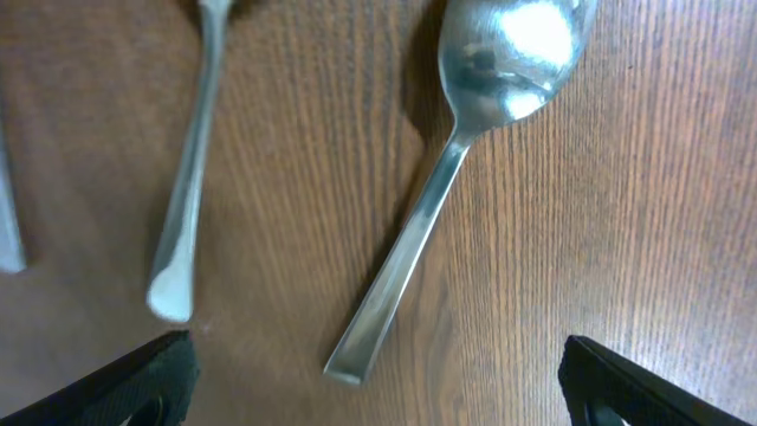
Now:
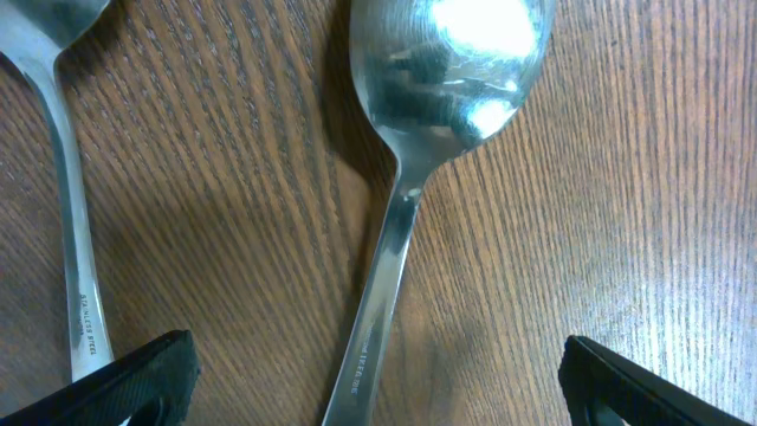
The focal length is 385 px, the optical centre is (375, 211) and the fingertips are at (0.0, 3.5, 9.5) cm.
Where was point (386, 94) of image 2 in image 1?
[459, 70]
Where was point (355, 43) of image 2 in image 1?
[444, 30]
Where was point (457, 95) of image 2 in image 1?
[507, 83]
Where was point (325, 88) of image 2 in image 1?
[409, 61]
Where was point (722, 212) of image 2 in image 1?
[694, 217]
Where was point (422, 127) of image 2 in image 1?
[480, 98]
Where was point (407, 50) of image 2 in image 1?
[480, 43]
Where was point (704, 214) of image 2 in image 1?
[680, 217]
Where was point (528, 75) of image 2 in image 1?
[562, 76]
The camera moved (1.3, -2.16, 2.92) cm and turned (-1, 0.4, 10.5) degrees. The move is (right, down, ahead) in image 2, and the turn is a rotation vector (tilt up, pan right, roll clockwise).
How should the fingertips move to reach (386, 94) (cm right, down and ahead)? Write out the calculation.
Same point in image 1: (459, 70)
Lens distortion: small
Without the rotation = (459, 70) rotated by (1, -0.4, -10.5) degrees = (429, 50)
Parallax in y = 50 - 94 = -44 px
Pixels from centre = 50 - 211 = -161 px
Depth = (focal length * move down - pixels from centre * move ahead) / parallax = (385 * (-2.16) - (-161) * 2.92) / (-44) = (-831.6 - (-470.12)) / (-44) = -361.48 / (-44) = 8.2 cm
Right of the camera = (x - centre x) * depth / focal length = (386 - 375) * 8.2 / 385 = 0.2 cm
Down from the camera = (y - centre y) * depth / focal length = (94 - 211) * 8.2 / 385 = -2.5 cm
From the fingertips = (right, down, depth) - fingertips = (0.2, -2.5, 8.2) - (0.0, 3.5, 9.5) = (0.2, -6.0, -1.3) cm
Between the fingers? no
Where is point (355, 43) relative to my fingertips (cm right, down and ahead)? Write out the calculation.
Same point in image 1: (444, 30)
Lens distortion: small
Without the rotation = (444, 30) rotated by (1, -0.4, -10.5) degrees = (407, 13)
Parallax in x = 407 - 355 = 52 px
Pixels from centre = 407 - 375 = 32 px
Depth = (focal length * move right - pixels from centre * move ahead) / parallax = (385 * 1.3 - 32 * 2.92) / 52 = (500.5 - 93.44) / 52 = 407.06 / 52 = 7.8 cm
Right of the camera = (x - centre x) * depth / focal length = (355 - 375) * 7.8 / 385 = -0.4 cm
Down from the camera = (y - centre y) * depth / focal length = (43 - 211) * 7.8 / 385 = -3.4 cm
From the fingertips = (right, down, depth) - fingertips = (-0.4, -3.4, 7.8) - (0.0, 3.5, 9.5) = (-0.4, -6.9, -1.7) cm
Between the fingers? no
